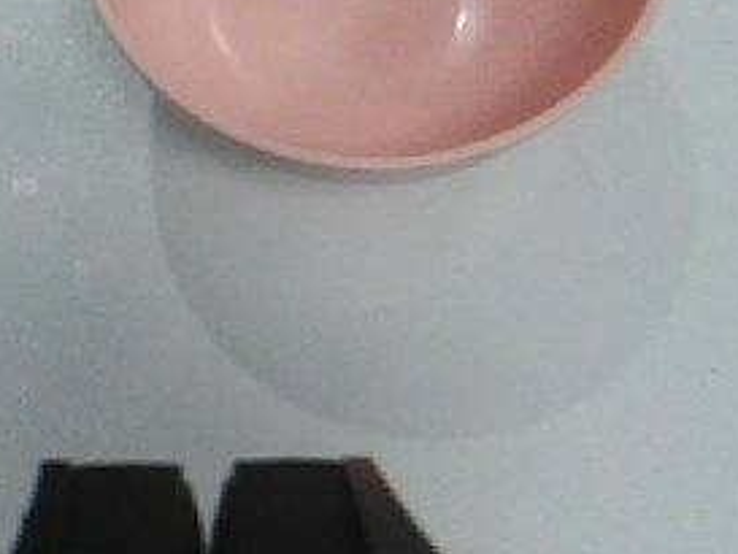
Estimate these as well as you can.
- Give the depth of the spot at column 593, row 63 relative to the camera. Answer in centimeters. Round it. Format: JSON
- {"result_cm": 30}
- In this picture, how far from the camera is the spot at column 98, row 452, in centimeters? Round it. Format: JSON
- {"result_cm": 32}
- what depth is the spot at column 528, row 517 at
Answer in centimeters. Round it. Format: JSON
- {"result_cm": 32}
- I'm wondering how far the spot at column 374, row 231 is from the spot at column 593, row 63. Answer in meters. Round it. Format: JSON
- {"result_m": 0.07}
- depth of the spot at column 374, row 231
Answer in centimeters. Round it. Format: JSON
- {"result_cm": 34}
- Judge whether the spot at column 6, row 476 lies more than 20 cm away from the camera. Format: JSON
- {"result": true}
